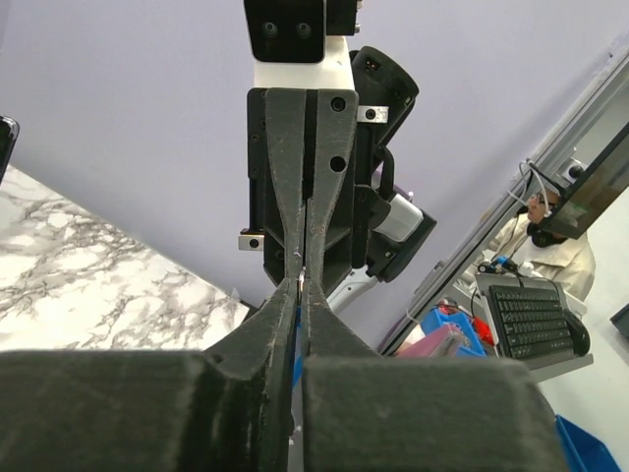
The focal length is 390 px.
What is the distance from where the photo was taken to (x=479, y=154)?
0.735 metres

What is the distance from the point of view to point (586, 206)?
641 mm

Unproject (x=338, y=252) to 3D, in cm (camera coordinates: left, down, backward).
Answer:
(-1.2, 0.7, -22.3)

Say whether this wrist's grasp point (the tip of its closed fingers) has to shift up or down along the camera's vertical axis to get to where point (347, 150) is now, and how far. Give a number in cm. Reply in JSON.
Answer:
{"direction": "up", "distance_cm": 6.4}

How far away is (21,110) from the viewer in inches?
32.97

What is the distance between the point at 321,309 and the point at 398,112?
220mm

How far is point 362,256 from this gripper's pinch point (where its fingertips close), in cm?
9.2

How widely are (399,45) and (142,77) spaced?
1.684 ft

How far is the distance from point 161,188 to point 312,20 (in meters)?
0.753

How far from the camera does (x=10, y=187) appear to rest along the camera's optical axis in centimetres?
78.7

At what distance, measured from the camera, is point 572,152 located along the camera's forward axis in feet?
2.237

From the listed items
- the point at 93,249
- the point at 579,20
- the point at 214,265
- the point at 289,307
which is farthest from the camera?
the point at 214,265

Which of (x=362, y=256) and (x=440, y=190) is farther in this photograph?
(x=440, y=190)

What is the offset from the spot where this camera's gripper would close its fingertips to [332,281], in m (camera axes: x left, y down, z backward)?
(-0.015, 0.003, -0.054)

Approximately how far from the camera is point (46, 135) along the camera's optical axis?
0.851m

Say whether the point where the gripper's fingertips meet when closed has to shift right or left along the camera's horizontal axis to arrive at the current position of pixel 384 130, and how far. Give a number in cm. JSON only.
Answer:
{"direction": "right", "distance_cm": 5.8}

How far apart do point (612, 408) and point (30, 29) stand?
295.4 cm

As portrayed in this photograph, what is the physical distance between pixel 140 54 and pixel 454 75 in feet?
2.003

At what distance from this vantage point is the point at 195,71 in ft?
2.492

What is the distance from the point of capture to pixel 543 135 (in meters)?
0.706

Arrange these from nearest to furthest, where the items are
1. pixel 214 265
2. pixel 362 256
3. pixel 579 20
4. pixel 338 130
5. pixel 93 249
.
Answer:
pixel 338 130 → pixel 362 256 → pixel 579 20 → pixel 93 249 → pixel 214 265

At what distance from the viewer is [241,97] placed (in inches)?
30.18

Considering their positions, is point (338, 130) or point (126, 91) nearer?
point (338, 130)

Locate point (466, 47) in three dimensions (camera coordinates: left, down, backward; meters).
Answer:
(-0.262, -0.339, -0.671)

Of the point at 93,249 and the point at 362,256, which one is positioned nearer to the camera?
the point at 362,256

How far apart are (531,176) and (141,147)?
0.789 m

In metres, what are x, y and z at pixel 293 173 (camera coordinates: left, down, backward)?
(0.012, -0.033, -0.191)
